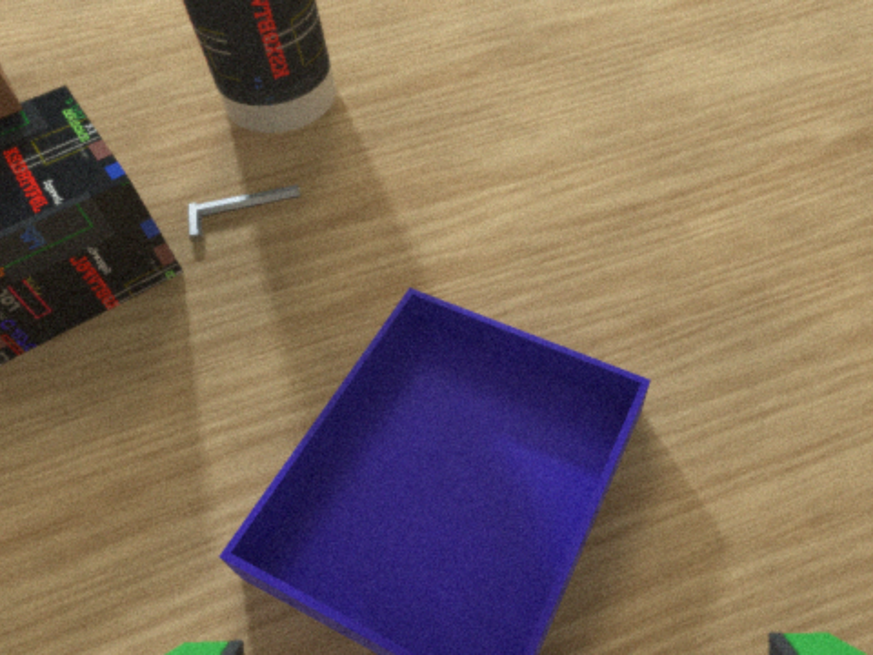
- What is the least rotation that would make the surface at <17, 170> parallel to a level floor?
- 0 degrees.
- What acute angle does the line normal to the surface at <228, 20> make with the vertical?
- 90 degrees.
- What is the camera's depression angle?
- 54 degrees.
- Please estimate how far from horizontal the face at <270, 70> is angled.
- 90 degrees.
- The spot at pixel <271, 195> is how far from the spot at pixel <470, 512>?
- 164 millimeters.
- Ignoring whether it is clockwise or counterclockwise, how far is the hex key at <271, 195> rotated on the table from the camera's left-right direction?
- 13 degrees.
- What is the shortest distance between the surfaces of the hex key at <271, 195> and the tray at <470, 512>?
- 85 millimeters.
